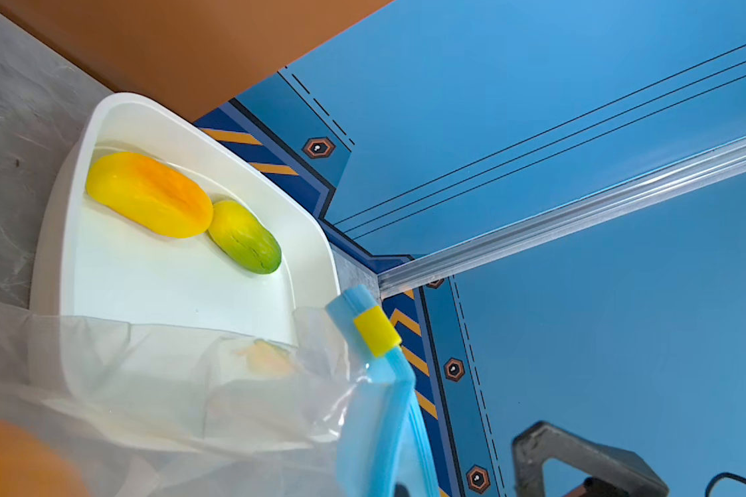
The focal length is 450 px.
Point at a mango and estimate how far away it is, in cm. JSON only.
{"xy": [150, 192], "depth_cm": 40.9}
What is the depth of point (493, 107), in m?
0.63
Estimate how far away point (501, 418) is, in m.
0.86
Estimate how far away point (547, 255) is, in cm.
92.5
